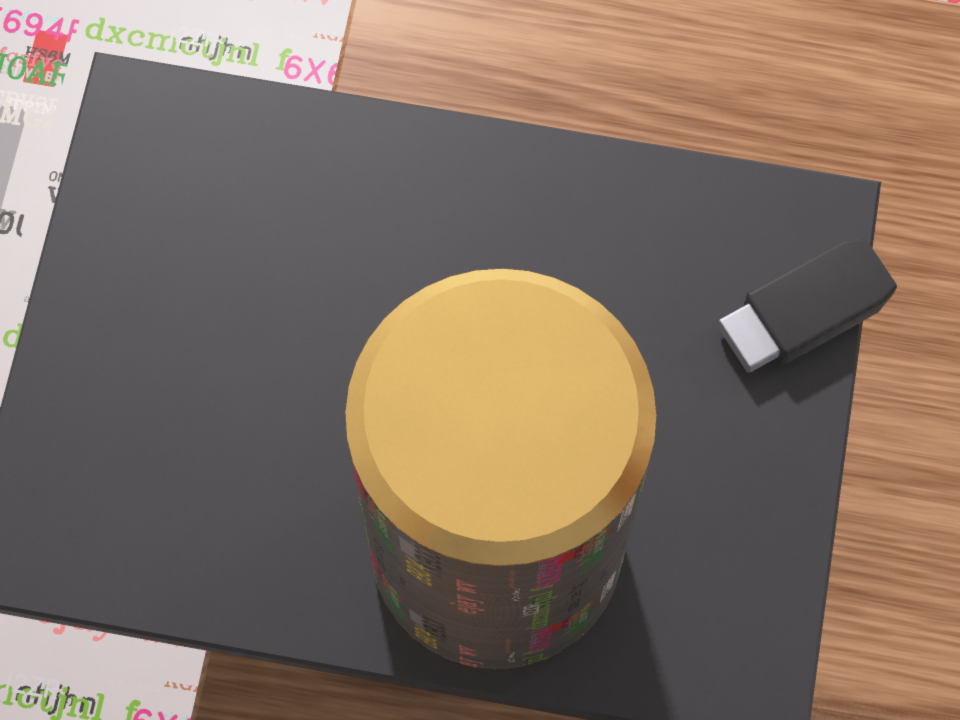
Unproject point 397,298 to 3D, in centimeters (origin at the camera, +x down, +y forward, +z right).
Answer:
(-1.7, 59.4, -2.3)

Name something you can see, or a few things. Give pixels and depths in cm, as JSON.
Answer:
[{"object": "plug", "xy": [808, 305], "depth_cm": 58.3}]

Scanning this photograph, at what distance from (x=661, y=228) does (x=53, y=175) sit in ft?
3.158

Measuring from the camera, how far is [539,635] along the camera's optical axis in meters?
0.524

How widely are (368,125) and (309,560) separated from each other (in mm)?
127

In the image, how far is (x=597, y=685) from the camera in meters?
0.559

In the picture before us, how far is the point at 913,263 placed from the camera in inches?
29.10

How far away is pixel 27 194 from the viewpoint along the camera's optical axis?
149.0 cm

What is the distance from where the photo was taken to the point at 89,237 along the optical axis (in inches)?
23.62

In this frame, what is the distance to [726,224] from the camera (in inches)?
23.67

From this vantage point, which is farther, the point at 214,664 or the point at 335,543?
the point at 214,664

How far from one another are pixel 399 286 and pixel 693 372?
84 millimetres

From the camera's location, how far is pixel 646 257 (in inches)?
23.54

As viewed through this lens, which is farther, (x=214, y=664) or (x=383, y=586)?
(x=214, y=664)

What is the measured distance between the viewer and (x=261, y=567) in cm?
56.9

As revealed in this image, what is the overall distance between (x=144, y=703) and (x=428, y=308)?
0.963m

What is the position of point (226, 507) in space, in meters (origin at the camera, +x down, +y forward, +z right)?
(0.039, 0.575, -0.067)

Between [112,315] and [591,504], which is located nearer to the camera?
[591,504]
